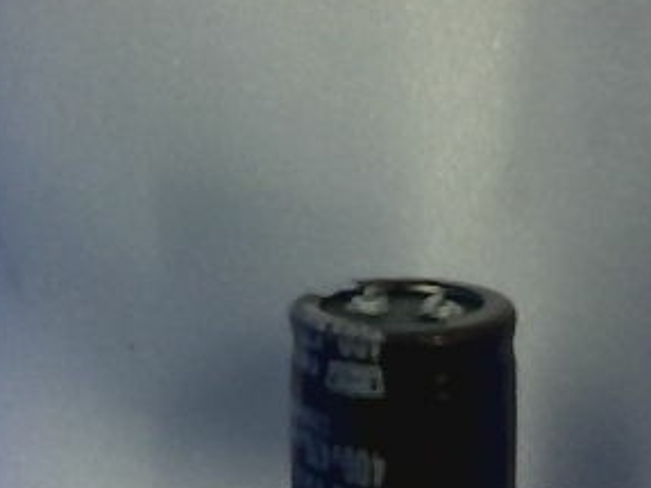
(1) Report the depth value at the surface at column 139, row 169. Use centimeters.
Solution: It's about 17.6 centimeters away.
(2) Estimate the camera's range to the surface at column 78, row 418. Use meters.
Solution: It's 0.190 meters away.
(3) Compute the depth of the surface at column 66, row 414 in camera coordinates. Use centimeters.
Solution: Around 19.0 centimeters.
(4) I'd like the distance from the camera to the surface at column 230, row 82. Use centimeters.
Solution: Maybe 17.1 centimeters.
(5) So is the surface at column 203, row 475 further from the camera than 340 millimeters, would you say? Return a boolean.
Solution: false
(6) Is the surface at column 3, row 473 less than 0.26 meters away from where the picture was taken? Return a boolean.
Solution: true
